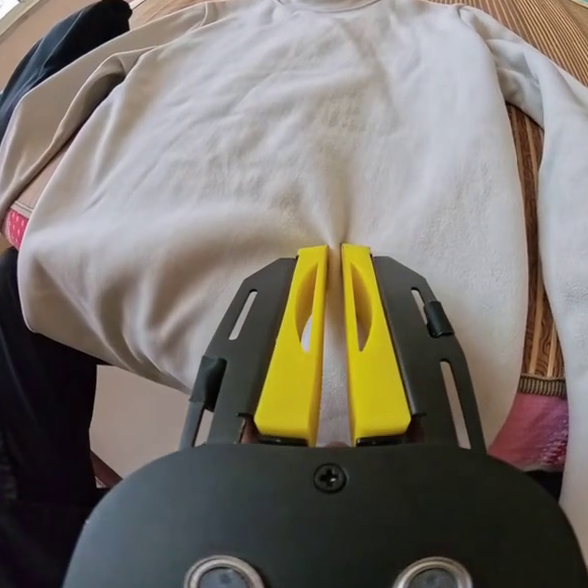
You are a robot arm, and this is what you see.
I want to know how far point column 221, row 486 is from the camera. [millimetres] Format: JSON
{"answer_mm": 49}
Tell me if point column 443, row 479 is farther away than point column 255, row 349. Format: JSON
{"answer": false}
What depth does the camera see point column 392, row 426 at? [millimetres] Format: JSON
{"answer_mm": 62}
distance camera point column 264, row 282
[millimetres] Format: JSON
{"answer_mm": 105}
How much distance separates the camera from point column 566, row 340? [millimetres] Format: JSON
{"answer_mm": 110}
